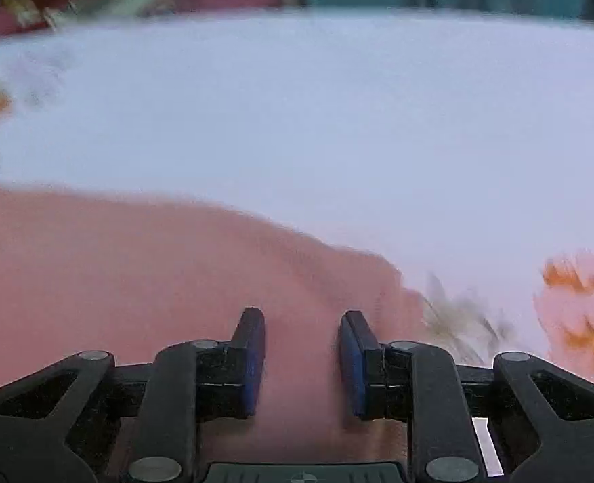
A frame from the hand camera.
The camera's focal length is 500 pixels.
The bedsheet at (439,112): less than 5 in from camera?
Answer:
no
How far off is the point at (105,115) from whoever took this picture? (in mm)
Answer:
Close to 275 mm.
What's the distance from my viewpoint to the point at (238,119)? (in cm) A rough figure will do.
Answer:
The point at (238,119) sits about 25 cm away.
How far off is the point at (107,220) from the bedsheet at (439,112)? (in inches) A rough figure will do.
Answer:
Around 6 in.
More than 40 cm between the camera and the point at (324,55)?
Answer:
no
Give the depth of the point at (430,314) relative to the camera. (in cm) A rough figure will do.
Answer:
It's about 15 cm away.
